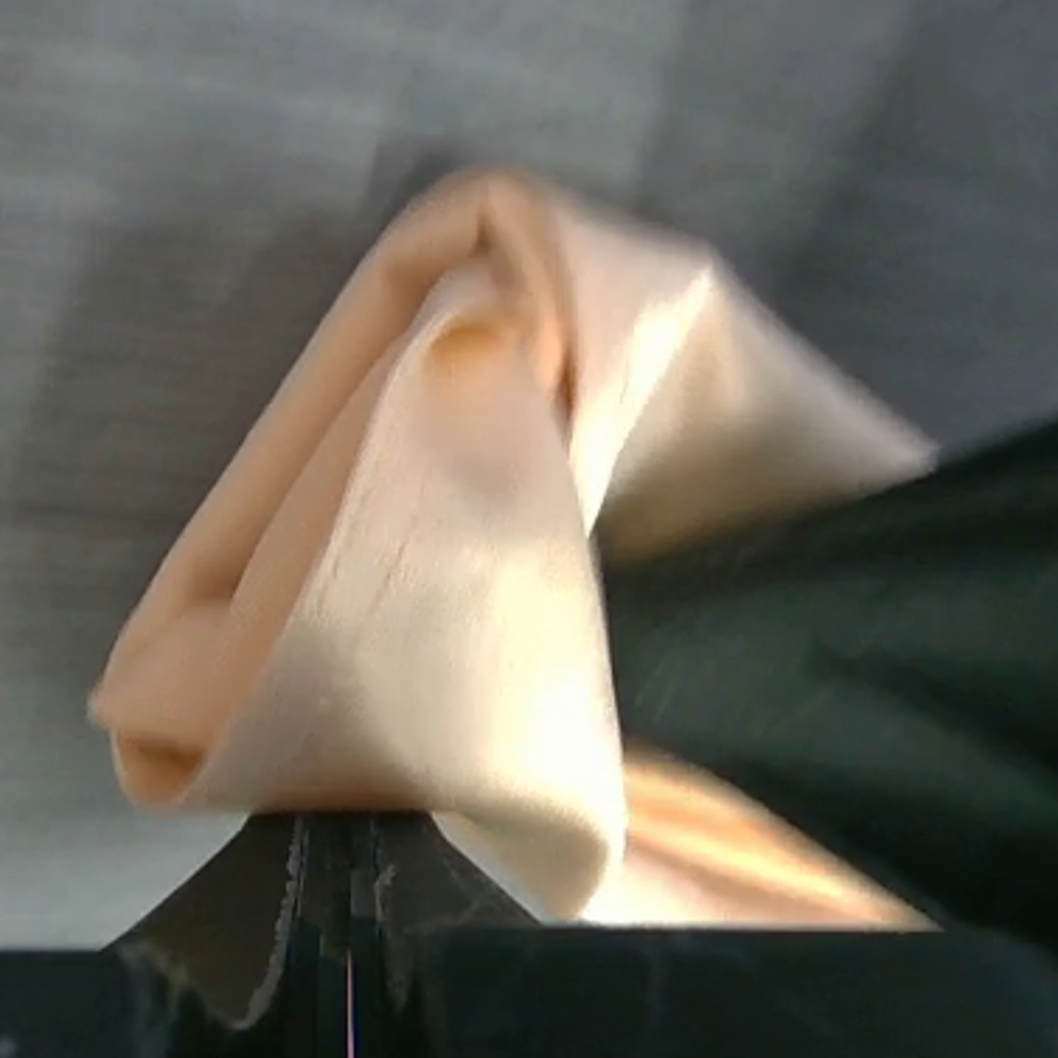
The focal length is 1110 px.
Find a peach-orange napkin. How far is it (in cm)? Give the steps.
Pixel: (537, 377)
Opposite edges: (488, 856), (657, 230)
Size in the image = sqrt((657 - 488)^2 + (856 - 230)^2) = 648 px
Physical size ≈ 7.4 cm
Depth = focal length * physical size / size in the image = 1110 * 7.4 / 648 = 12.7 cm
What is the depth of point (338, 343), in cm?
11.9
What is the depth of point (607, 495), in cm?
13.7
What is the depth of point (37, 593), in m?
0.13
